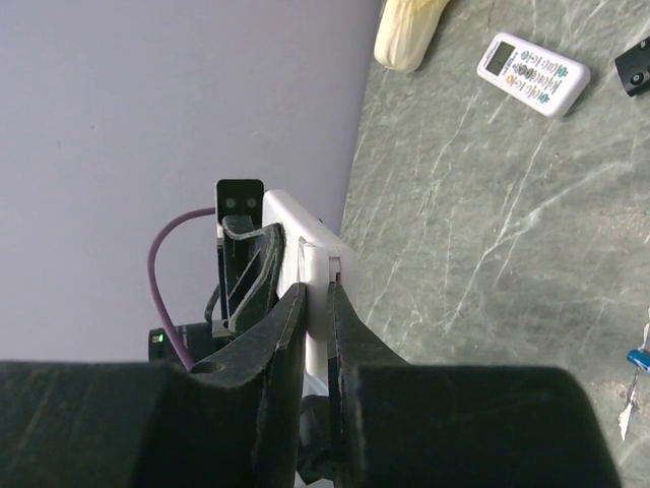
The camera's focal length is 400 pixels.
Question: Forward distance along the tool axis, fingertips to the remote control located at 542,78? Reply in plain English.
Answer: I'd say 27.8 centimeters.

